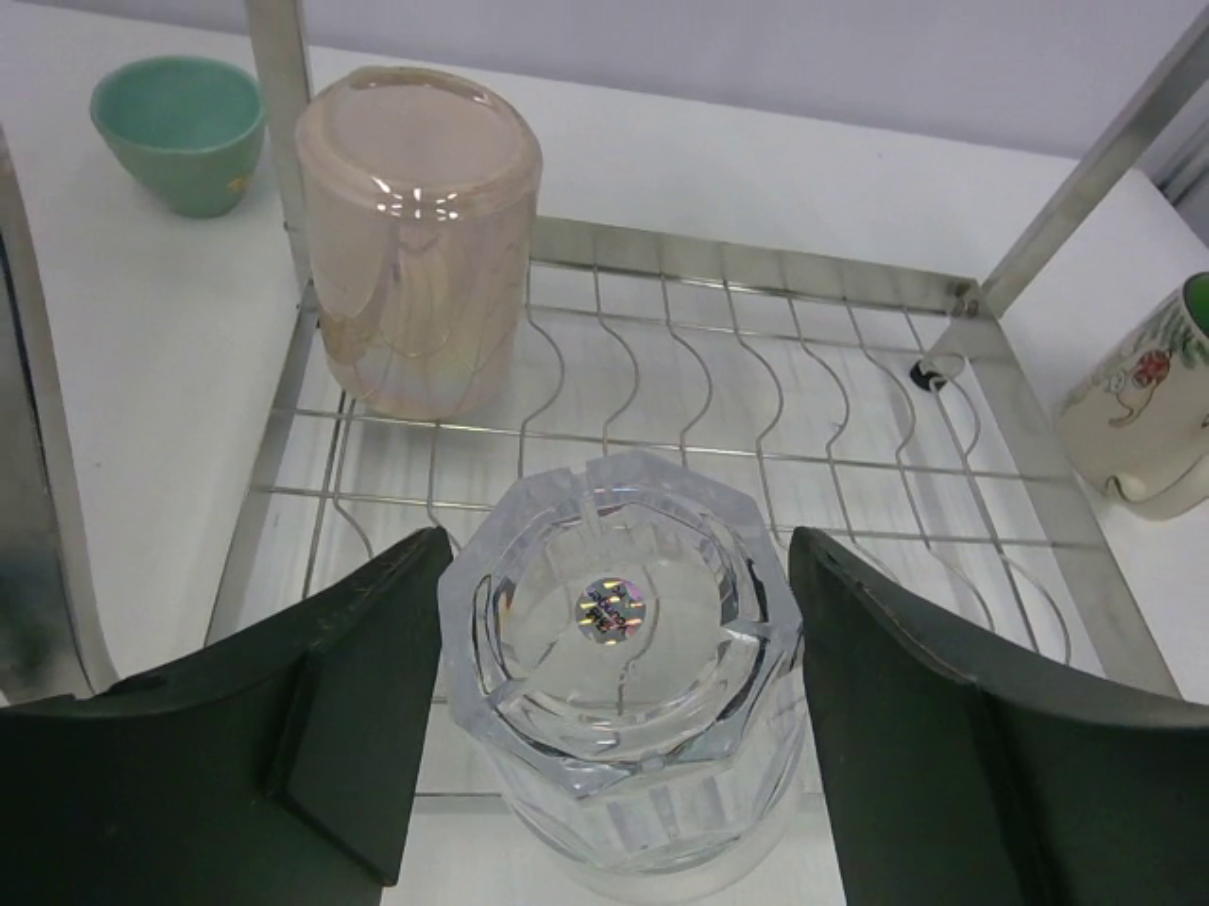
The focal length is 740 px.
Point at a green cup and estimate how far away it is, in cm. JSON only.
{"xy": [178, 121], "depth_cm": 44.1}
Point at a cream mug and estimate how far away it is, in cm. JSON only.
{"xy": [1130, 425], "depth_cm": 42.1}
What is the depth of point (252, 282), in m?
0.418
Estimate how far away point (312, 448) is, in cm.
36.3
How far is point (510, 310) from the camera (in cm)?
31.5
